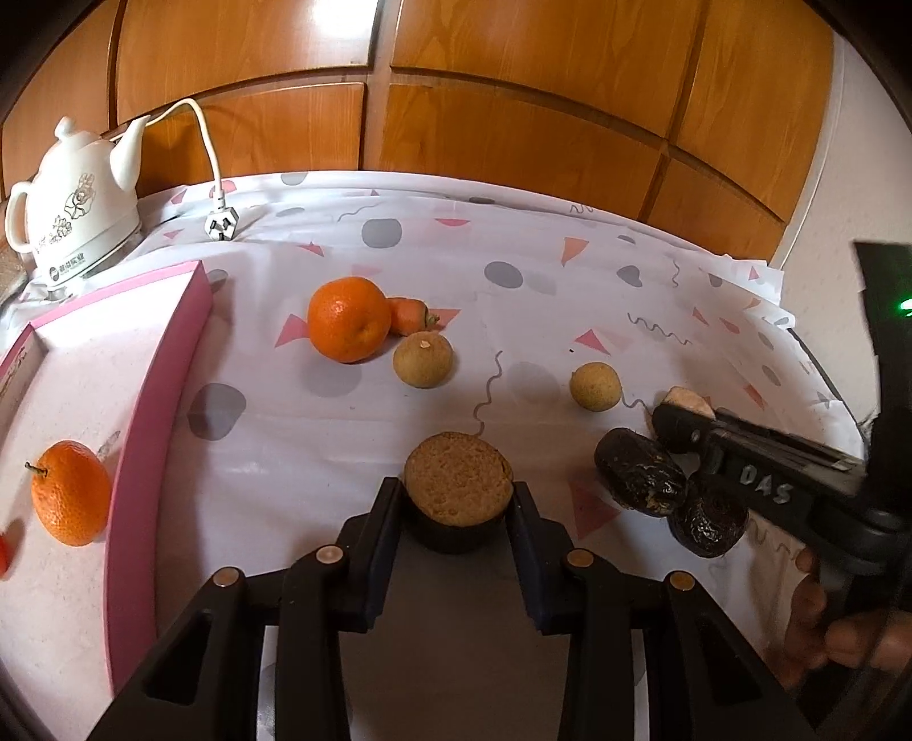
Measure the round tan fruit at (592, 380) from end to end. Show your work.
Real span ≈ 2.6 cm
Edges: (587, 363), (603, 411)
Span in the image = √((603 − 587)² + (411 − 363)²) = 51 px
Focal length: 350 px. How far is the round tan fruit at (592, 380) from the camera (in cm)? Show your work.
Distance from the camera = focal length × real span / span in the image = 350 × 2.6 / 51 = 17.8 cm
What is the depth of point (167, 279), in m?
0.150
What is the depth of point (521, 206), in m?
0.368
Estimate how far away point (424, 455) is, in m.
0.111
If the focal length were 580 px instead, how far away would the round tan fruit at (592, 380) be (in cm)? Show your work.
Distance from the camera = focal length × real span / span in the image = 580 × 2.6 / 51 = 29.6 cm
